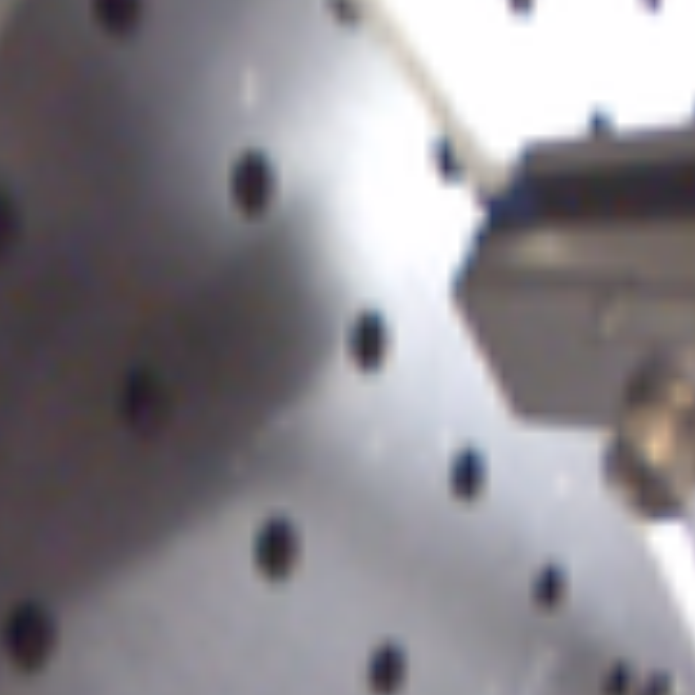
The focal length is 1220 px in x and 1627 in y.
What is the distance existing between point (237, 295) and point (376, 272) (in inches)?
0.88

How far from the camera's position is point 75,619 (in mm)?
132

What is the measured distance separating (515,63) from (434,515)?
0.050 metres

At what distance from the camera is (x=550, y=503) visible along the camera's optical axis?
0.184 meters

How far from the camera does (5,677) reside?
12.7 cm

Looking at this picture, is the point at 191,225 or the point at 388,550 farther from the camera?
the point at 388,550

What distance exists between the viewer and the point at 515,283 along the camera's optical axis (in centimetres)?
12.4

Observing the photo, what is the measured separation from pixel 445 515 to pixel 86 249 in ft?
0.205

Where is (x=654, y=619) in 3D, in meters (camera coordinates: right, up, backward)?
(0.053, -0.035, -0.205)

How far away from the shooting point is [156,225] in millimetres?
136

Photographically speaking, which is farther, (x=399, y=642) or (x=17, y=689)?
(x=399, y=642)

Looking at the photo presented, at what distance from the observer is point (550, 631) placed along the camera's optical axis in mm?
186

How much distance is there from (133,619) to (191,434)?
0.058 ft

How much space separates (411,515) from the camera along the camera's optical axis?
0.165m

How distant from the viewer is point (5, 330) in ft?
0.410

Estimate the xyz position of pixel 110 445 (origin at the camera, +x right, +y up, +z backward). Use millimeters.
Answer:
(-26, -8, -134)

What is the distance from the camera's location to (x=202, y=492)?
0.467 ft

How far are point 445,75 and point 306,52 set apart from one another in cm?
2.2

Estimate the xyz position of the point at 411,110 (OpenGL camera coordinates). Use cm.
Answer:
(0.9, 2.4, -16.1)

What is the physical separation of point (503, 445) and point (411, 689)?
30 millimetres

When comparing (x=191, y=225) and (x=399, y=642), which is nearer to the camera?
(x=191, y=225)
